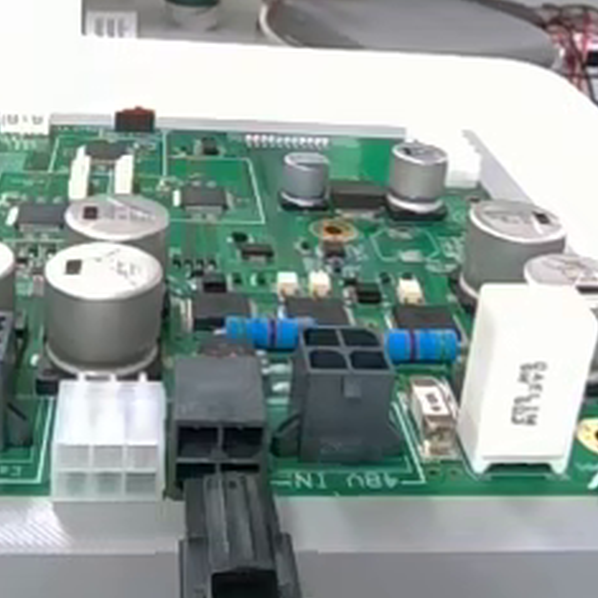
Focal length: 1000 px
**Depth estimate for the white plastic socket at (97,436), please. Reply in plain English.**
The range from the camera to the white plastic socket at (97,436) is 12.7 centimeters.

**Any idea how wide the white plastic socket at (97,436) is? Reply in plain English.**
The breadth of the white plastic socket at (97,436) is about 1.4 centimeters.

